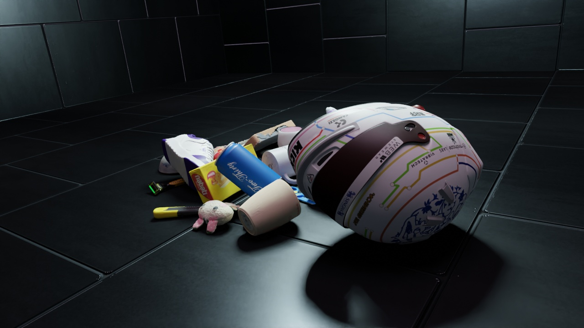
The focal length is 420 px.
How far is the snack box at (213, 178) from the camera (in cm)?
102.2
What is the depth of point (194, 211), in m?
0.92
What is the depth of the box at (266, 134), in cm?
140.9
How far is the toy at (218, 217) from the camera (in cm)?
87.7
